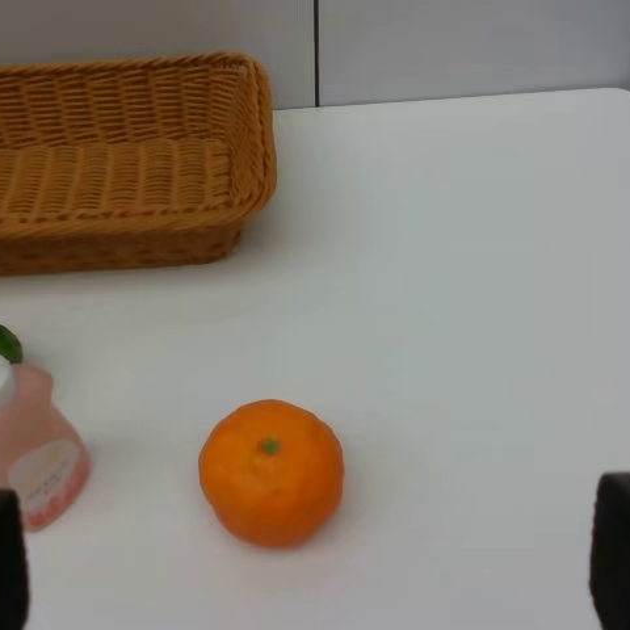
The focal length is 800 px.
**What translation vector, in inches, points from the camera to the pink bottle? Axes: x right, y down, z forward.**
(-4.9, 2.3, 14.8)

